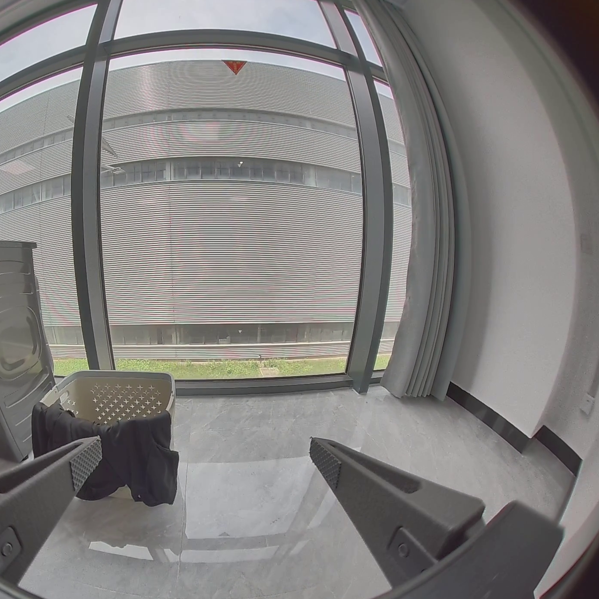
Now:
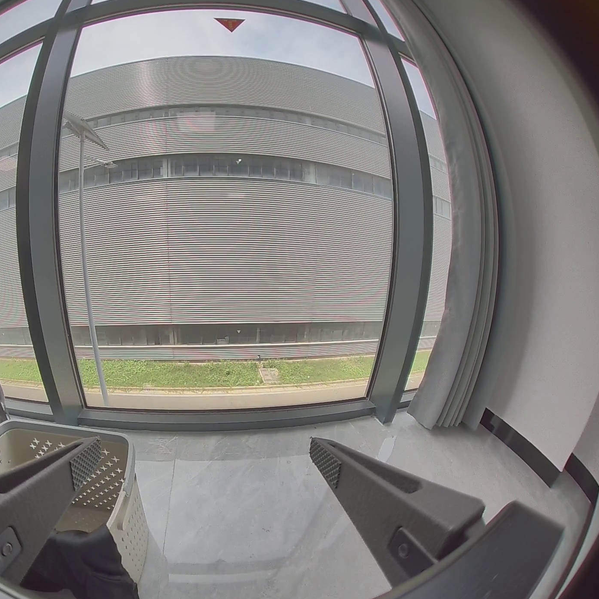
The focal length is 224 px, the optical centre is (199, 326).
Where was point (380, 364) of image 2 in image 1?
[354, 344]
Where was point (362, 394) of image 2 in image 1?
[342, 370]
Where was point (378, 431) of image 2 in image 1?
[355, 398]
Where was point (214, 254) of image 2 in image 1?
[220, 258]
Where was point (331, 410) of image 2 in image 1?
[315, 382]
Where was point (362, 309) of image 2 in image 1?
[336, 300]
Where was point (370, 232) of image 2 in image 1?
[341, 240]
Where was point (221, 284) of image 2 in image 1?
[226, 281]
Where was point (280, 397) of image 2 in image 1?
[272, 370]
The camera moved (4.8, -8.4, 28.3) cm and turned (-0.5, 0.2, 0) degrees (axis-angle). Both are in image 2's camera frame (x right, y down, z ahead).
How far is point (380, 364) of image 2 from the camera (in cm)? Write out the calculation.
In image 1: (354, 344)
Lens distortion: too large to triangulate
Estimated depth: about 88.2 cm
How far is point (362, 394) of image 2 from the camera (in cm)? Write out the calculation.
In image 1: (342, 370)
Lens distortion: too large to triangulate
Estimated depth: about 97.6 cm
